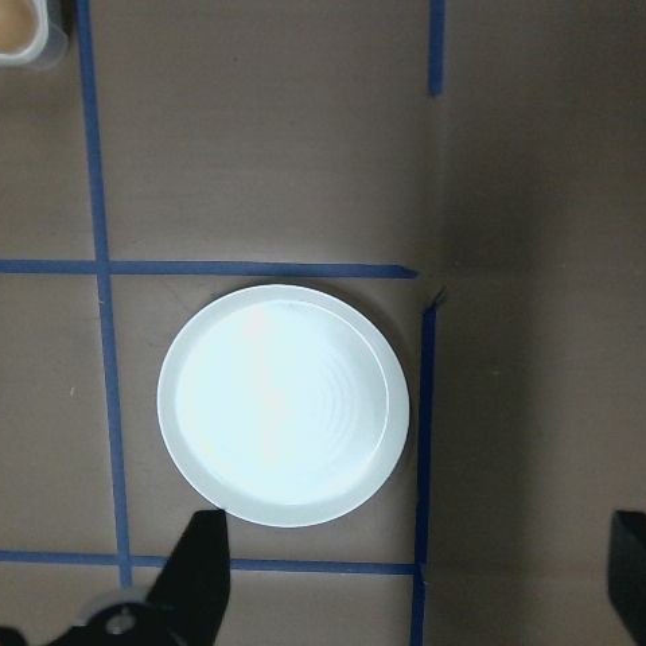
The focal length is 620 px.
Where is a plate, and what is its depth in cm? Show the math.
Location: (283, 405)
Opposite edges: (169, 348), (396, 462)
Apparent size = √((396 - 169)² + (462 - 348)²) = 254 px
True size ≈ 18.7 cm
Depth = focal length · true size / apparent size = 620 · 18.7 / 254 = 45.6 cm
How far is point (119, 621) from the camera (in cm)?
10.1
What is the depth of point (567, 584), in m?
0.49
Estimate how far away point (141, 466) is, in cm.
48.5
